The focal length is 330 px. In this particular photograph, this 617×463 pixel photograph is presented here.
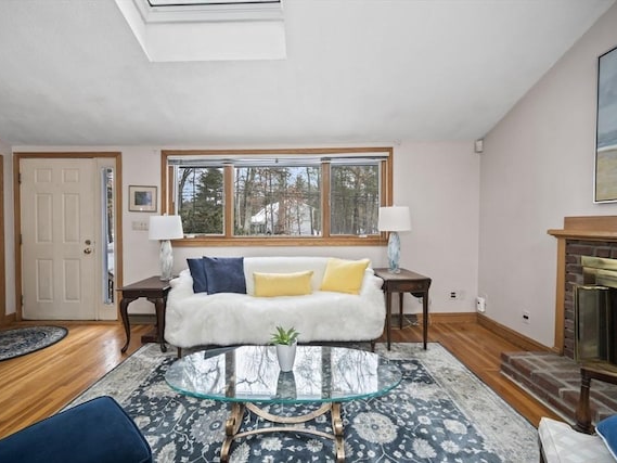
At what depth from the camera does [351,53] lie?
2.81m

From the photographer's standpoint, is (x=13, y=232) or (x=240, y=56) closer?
(x=240, y=56)

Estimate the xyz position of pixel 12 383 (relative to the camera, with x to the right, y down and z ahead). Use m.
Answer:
(-2.29, 1.18, 2.46)

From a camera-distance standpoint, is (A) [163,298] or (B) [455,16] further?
(A) [163,298]

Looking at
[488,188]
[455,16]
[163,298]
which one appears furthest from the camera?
[488,188]

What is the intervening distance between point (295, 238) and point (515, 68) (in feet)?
8.93

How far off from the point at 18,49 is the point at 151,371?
2.88 meters

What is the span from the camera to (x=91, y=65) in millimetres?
2809

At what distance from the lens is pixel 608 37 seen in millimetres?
2478

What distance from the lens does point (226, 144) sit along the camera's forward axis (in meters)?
4.00

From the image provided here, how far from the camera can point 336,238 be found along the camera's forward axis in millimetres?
4075

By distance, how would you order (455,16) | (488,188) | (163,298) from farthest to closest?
(488,188) → (163,298) → (455,16)

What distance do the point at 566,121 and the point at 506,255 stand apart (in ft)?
4.53

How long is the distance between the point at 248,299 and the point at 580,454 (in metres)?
2.48

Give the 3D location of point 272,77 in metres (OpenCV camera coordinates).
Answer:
(-0.33, -1.42, 3.03)

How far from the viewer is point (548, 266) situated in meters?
3.03

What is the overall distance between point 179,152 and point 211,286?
1763 mm

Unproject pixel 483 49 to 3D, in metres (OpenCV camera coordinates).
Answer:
(1.44, -1.51, 2.80)

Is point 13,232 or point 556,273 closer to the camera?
point 556,273

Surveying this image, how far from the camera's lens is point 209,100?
327 centimetres

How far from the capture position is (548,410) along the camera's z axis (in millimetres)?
2185

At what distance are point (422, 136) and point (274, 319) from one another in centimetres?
271

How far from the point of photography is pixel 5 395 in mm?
2295
